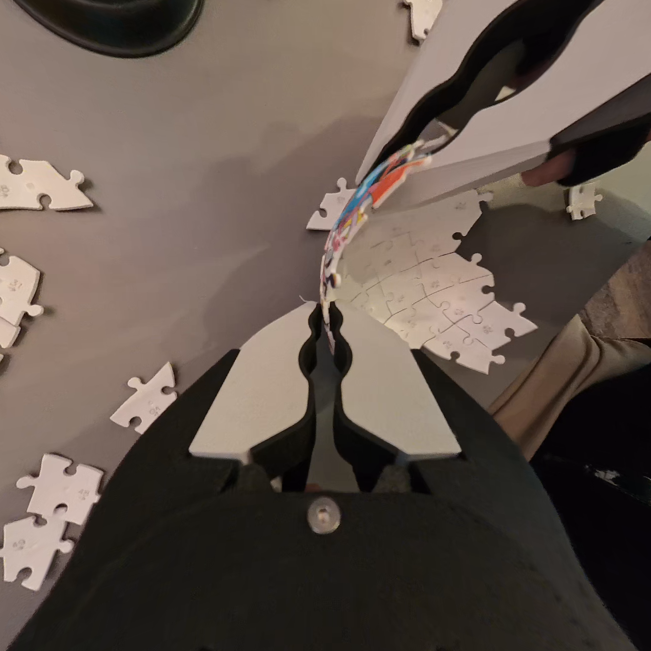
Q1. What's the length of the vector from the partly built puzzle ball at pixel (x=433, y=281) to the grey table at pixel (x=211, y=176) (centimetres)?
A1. 14.6 cm.

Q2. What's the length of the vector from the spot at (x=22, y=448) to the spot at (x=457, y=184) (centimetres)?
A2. 23.5 cm.

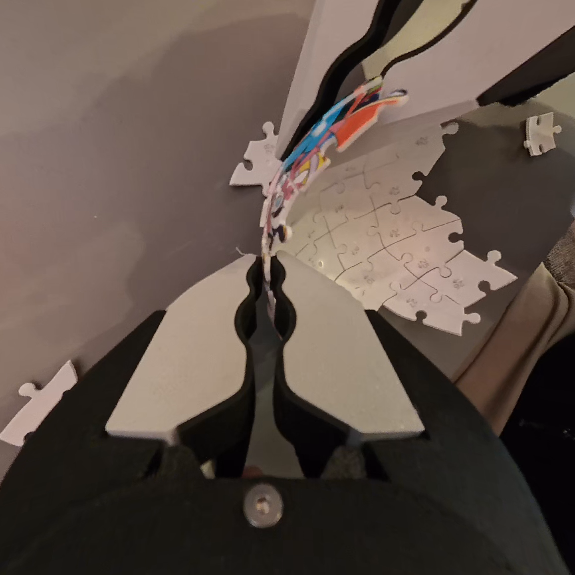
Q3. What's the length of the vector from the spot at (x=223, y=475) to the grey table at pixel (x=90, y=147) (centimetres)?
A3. 17.5 cm.

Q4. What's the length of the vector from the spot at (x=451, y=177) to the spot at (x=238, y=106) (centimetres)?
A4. 14.7 cm.

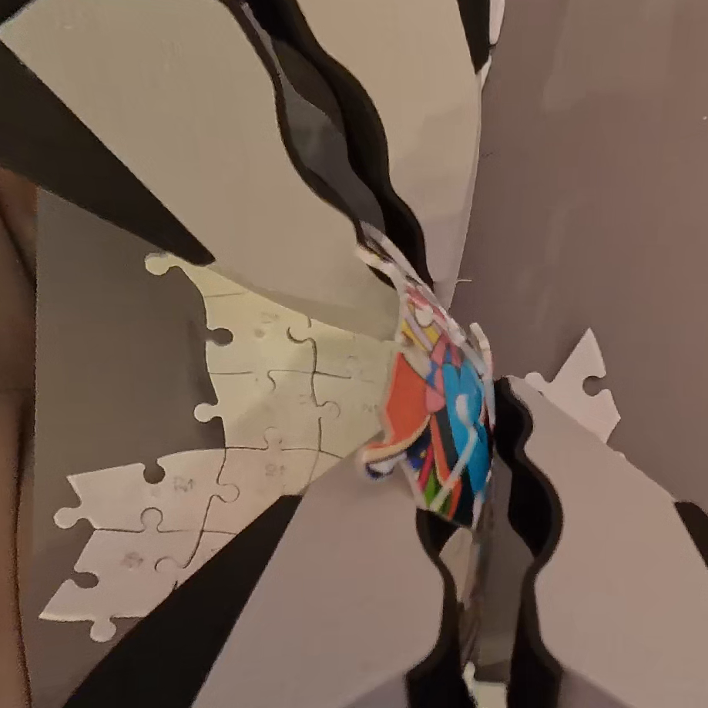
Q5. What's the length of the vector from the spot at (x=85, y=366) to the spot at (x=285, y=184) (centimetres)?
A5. 15.5 cm.

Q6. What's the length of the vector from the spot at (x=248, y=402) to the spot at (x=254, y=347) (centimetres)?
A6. 1.8 cm.

